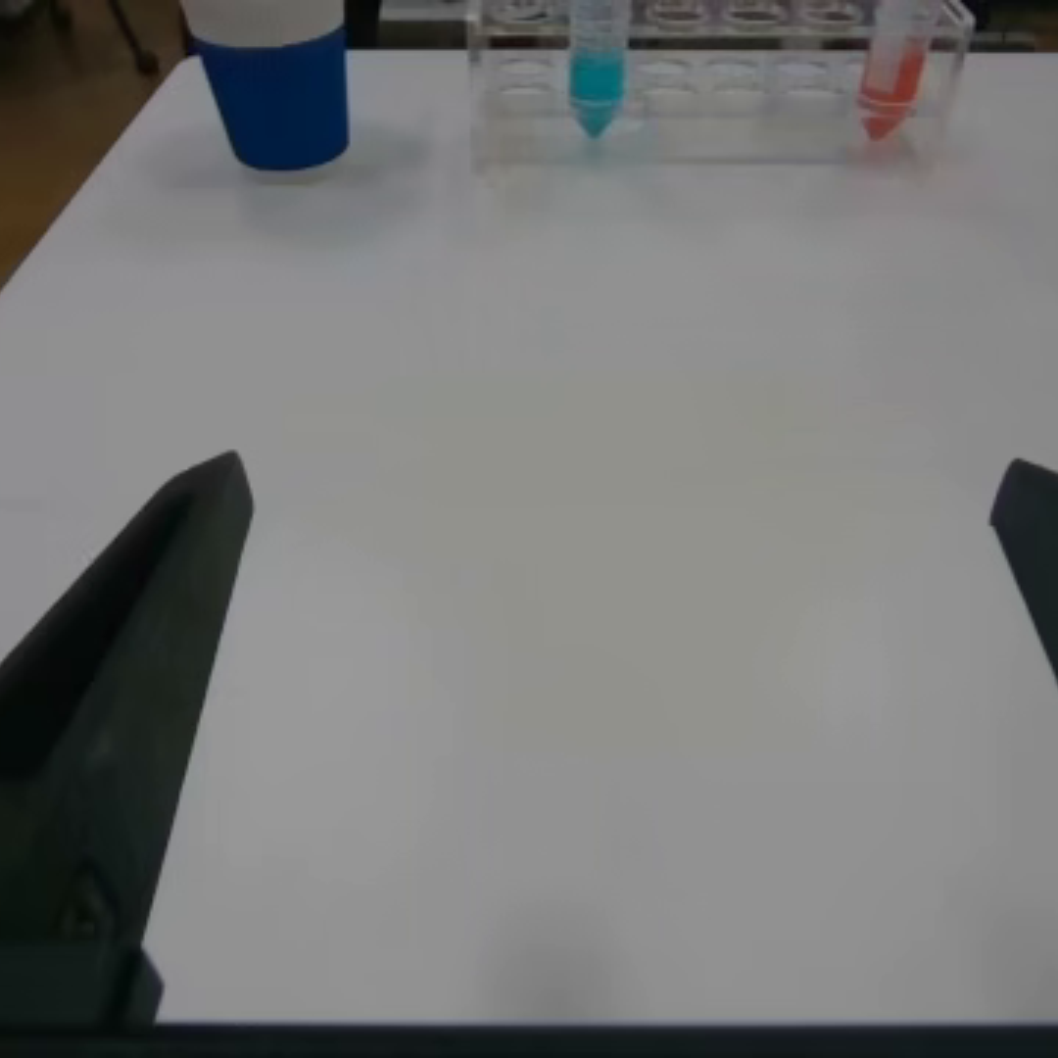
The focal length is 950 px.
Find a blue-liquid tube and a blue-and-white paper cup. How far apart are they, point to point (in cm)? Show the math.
Blue-liquid tube: pixel (595, 48), depth ≈ 44.8 cm
Blue-and-white paper cup: pixel (274, 48), depth ≈ 42.4 cm
Offset in the image plane ≈ 14.6 cm
Depth offset = 44.8 - 42.4 = 2.4 cm
Total distance = sqrt(offset in the image plane^2 + depth offset^2) = sqrt(14.6^2 + 2.4^2) = 14.8 cm
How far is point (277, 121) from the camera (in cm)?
45.0
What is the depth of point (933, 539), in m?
0.31
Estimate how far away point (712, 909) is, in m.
0.23
